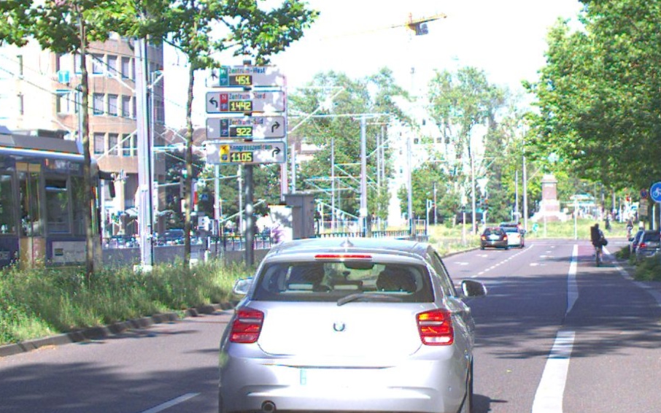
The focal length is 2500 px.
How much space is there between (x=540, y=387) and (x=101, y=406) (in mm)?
4760

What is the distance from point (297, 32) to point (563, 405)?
29.5 m

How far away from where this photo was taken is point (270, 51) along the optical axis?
166 feet

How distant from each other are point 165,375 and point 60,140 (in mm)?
26484

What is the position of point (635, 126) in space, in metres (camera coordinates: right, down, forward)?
(9.38, -2.44, 76.69)

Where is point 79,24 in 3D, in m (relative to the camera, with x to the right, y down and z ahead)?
(-4.28, -3.09, 42.82)

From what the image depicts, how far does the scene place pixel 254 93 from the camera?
57.1 m

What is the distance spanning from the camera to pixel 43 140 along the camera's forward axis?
49.9 metres

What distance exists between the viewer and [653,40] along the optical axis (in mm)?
76644

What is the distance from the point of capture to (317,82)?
5703cm

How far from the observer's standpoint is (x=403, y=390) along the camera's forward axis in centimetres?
1640

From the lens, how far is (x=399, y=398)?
1641cm

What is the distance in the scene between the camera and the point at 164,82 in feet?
223

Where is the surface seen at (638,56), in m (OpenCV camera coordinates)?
(9.31, -4.51, 75.48)

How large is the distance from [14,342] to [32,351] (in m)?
0.33

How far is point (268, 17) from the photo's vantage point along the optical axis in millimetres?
51127
